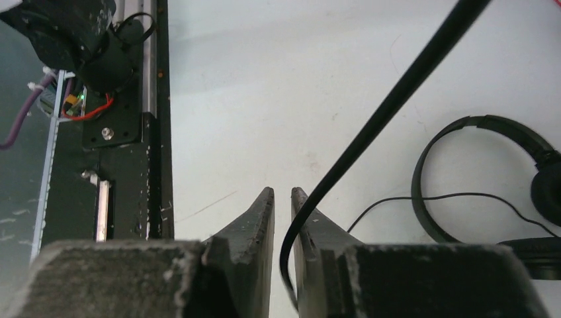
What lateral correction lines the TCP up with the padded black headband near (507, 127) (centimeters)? Right 25.4 cm
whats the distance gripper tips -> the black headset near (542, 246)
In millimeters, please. 241 mm
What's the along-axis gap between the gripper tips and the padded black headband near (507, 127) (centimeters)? 14.8 cm
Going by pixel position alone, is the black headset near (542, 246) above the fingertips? No
